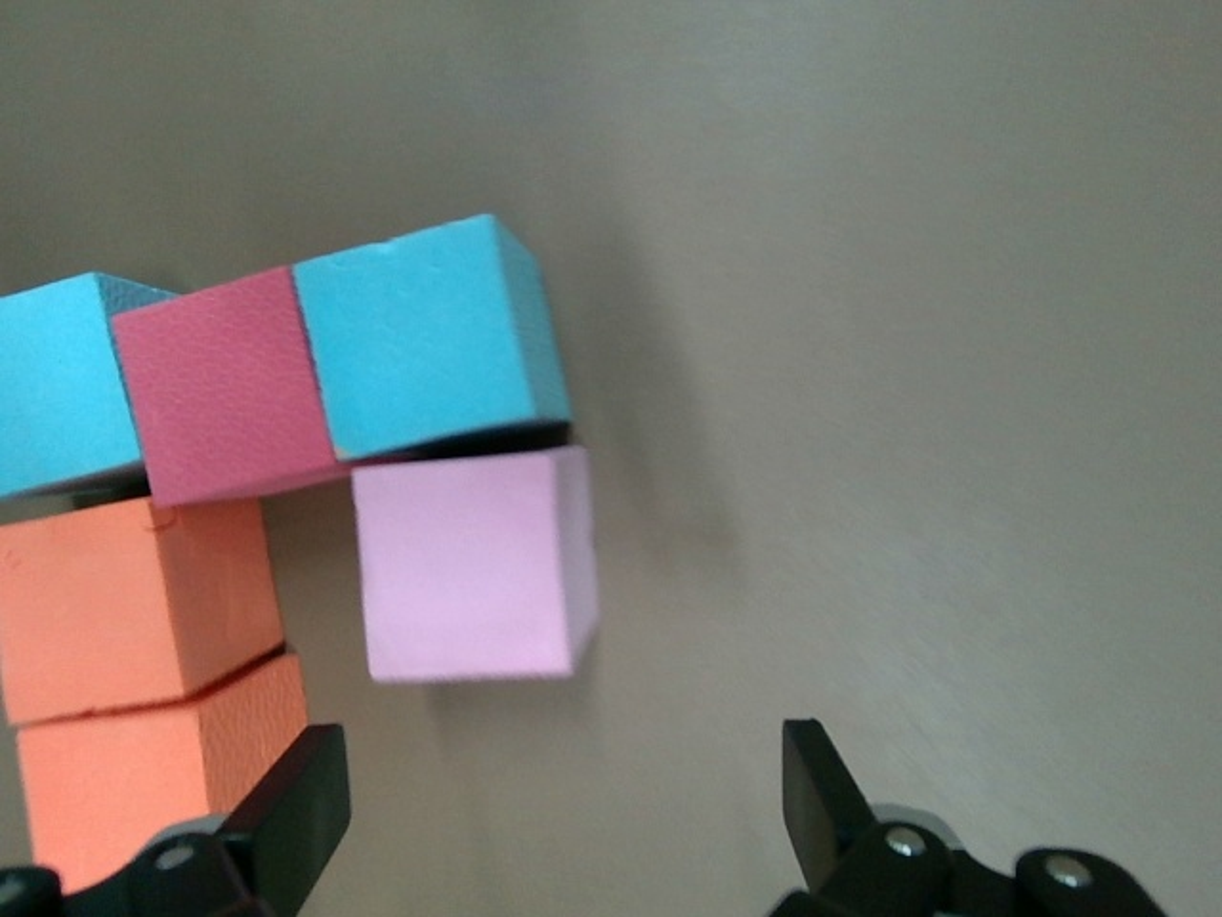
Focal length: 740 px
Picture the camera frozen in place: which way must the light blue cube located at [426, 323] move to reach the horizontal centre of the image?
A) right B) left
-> A
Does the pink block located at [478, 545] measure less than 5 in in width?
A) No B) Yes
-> B
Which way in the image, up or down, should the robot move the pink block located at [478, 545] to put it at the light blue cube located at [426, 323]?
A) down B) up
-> B
